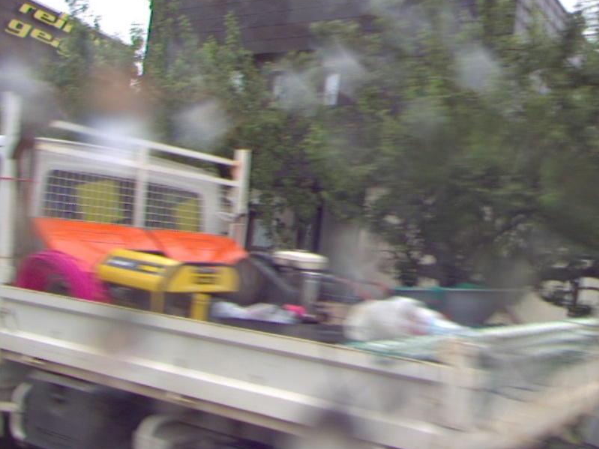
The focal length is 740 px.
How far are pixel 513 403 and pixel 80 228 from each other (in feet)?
10.4

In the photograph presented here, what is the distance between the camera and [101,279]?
4575mm

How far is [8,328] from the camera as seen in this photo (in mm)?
4748

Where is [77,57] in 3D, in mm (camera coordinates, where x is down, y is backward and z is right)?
(-2132, -10861, -2907)

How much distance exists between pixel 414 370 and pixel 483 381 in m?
0.31

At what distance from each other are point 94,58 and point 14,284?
22.1ft

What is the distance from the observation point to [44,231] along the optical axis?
4.84 metres

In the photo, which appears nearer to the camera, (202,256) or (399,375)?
(399,375)

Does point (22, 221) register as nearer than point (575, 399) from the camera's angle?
No

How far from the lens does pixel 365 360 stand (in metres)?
3.11

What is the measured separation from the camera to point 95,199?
528 cm

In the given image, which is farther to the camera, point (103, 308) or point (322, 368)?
point (103, 308)

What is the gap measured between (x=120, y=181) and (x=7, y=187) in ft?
2.52

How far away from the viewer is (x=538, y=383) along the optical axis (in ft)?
10.8

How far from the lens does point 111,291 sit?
15.0ft

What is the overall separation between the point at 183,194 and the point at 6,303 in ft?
5.10

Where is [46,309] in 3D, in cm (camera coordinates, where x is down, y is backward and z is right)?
(48, -446, -140)

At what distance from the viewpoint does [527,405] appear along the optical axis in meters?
3.23

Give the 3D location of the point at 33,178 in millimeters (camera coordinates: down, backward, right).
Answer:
(-253, -4901, -1586)

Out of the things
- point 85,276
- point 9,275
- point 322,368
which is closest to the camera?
point 322,368

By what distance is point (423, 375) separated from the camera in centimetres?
292

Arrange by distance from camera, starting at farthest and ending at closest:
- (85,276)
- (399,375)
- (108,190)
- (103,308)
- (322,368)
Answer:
(108,190) → (85,276) → (103,308) → (322,368) → (399,375)

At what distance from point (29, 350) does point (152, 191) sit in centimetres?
155
